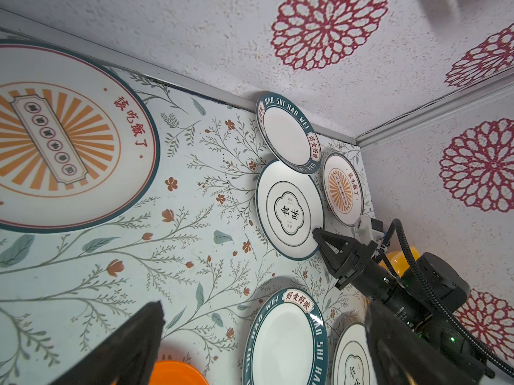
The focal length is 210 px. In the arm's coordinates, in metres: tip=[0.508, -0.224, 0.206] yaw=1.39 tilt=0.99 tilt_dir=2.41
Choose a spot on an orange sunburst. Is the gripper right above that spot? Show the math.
Orange sunburst: at (49, 136)
Where the gripper would land: (148, 289)
Gap right in the image ≈ -0.114 m
Gap up in the image ≈ 0.140 m
Image right, in the arm's axes = (cos(yaw), sin(yaw)) = (cos(1.39), sin(1.39)) = (0.180, 0.984)
Image up, in the arm's axes = (-sin(yaw), cos(yaw)) = (-0.984, 0.180)
Move = gap right × image right + gap up × image up = -0.114 × (0.180, 0.984) + 0.140 × (-0.984, 0.180) = (-0.158, -0.087) m
Target = tip + move = (0.508, -0.224) + (-0.158, -0.087) = (0.350, -0.311) m
Length of the move = √((-0.158)² + (-0.087)²) = 0.180 m
Lined up (within 0.02 m)? 0.180 ≥ 0.02, so no
